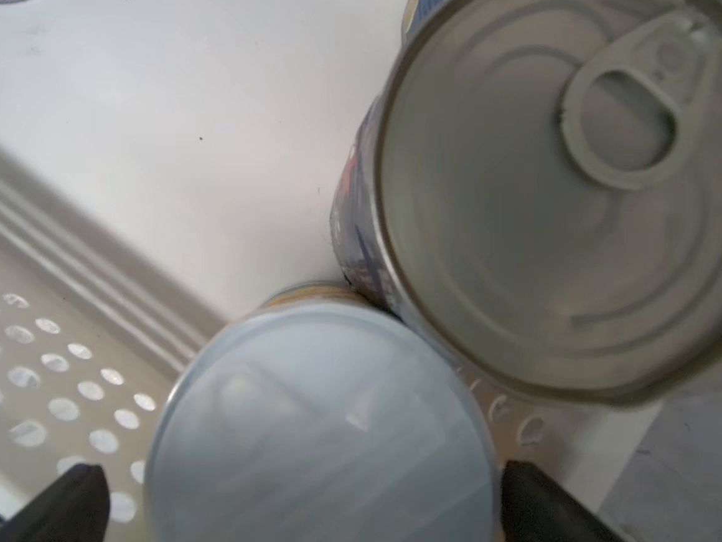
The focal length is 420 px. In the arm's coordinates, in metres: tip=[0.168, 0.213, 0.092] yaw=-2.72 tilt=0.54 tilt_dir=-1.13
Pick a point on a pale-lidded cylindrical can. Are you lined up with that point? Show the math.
Pale-lidded cylindrical can: at (319, 431)
Spot straight below the gripper: (309, 485)
Gap right in the picture: about 0.003 m
Gap up in the picture: about 0.014 m
Picture right, in the arm's axes = (cos(yaw), sin(yaw)) = (cos(-2.72), sin(-2.72)) = (-0.912, -0.409)
Picture up, in the arm's axes = (-sin(yaw), cos(yaw)) = (0.409, -0.912)
Move = gap right * picture right + gap up * picture up = 0.003 * (-0.912, -0.409) + 0.014 * (0.409, -0.912) = (0.003, -0.014) m
Target = tip + move = (0.168, 0.213) + (0.003, -0.014) = (0.171, 0.199) m
Length of the move = sqrt(0.003^2 + (-0.014)^2) = 0.014 m
Lined up (within 0.02 m)? 0.014 < 0.02, so yes
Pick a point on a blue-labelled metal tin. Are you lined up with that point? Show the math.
Blue-labelled metal tin: at (577, 178)
Spot straight below the gripper: (309, 485)
Gap right in the picture: about 0.048 m
Gap up in the picture: about 0.060 m
Picture right, in the arm's axes = (cos(yaw), sin(yaw)) = (cos(-2.72), sin(-2.72)) = (-0.912, -0.409)
Picture up, in the arm's axes = (-sin(yaw), cos(yaw)) = (0.409, -0.912)
Move = gap right * picture right + gap up * picture up = 0.048 * (-0.912, -0.409) + 0.060 * (0.409, -0.912) = (-0.019, -0.074) m
Target = tip + move = (0.168, 0.213) + (-0.019, -0.074) = (0.149, 0.139) m
Length of the move = sqrt((-0.019)^2 + (-0.074)^2) = 0.076 m
Lined up (within 0.02 m)? 0.076 >= 0.02, so no
